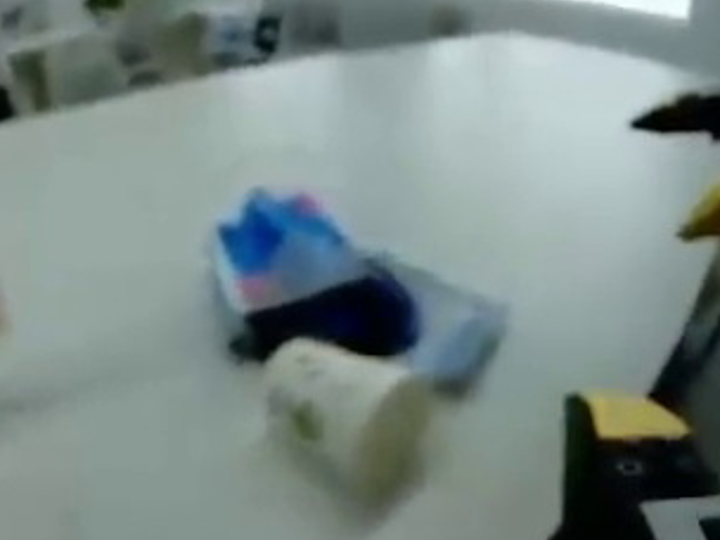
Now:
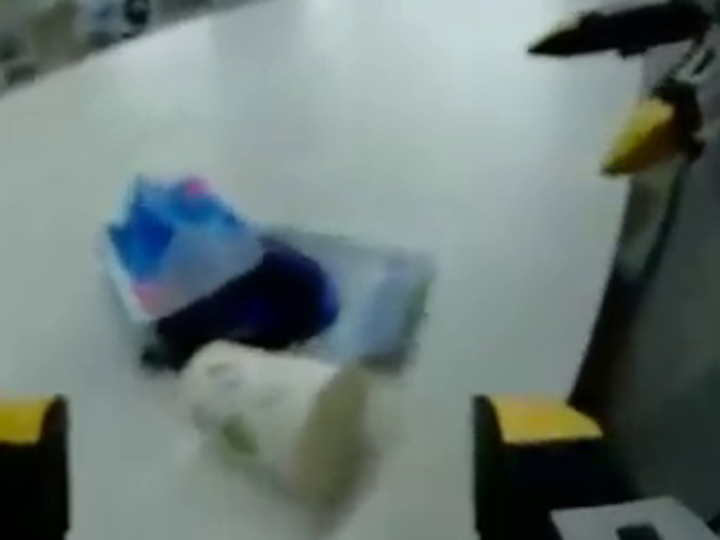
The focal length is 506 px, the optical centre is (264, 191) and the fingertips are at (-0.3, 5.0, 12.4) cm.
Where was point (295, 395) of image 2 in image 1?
[366, 393]
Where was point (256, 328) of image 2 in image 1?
[343, 334]
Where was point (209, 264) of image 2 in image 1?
[314, 270]
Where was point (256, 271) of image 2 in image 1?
[355, 285]
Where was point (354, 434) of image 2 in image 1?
[410, 446]
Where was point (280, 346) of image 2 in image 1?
[362, 353]
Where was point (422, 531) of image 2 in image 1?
[464, 532]
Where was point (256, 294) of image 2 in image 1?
[349, 307]
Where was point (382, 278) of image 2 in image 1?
[464, 317]
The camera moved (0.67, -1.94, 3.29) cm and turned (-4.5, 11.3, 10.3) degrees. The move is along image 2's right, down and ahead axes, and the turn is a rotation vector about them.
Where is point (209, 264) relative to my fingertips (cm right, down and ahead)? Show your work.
Match in image 1: (314, 270)
Lens distortion: small
Corrected for the turn = (314, 270) rotated by (4.5, -11.3, -10.3) degrees = (224, 229)
Disparity in y = 229 - 264 = -35 px
Pixels from centre = 229 - 191 = 38 px
Depth = (focal length * move down - pixels from centre * move ahead) / disparity = (506 * (-1.94) - 38 * 3.29) / (-35) = (-981.64 - 125.02) / (-35) = -1106.66 / (-35) = 31.6 cm
Right of the camera = (x - centre x) * depth / focal length = (209 - 264) * 31.6 / 506 = -3.4 cm
Down from the camera = (y - centre y) * depth / focal length = (264 - 191) * 31.6 / 506 = 4.6 cm
From the fingertips = (right, down, depth) - fingertips = (-3.4, 4.6, 31.6) - (-0.3, 5.0, 12.4) = (-3.1, -0.4, 19.2) cm
If I closed now, would that point be between the fingertips? no
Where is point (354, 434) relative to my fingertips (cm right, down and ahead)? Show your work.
Match in image 1: (410, 446)
Lens distortion: large, but it mostly cancels out here
Corrected for the turn = (410, 446) rotated by (4.5, -11.3, -10.3) degrees = (340, 370)
Disparity in y = 370 - 434 = -64 px
Pixels from centre = 370 - 191 = 179 px
Depth = (focal length * move down - pixels from centre * move ahead) / disparity = (506 * (-1.94) - 179 * 3.29) / (-64) = (-981.64 - 588.91) / (-64) = -1570.55 / (-64) = 24.5 cm
Right of the camera ≈ 4.8 cm
Down from the camera ≈ 13.0 cm
From the fingertips = (right, down, depth) - fingertips = (4.8, 13.0, 24.5) - (-0.3, 5.0, 12.4) = (5.1, 8.0, 12.1) cm
If I closed now, would that point be between the fingertips? no
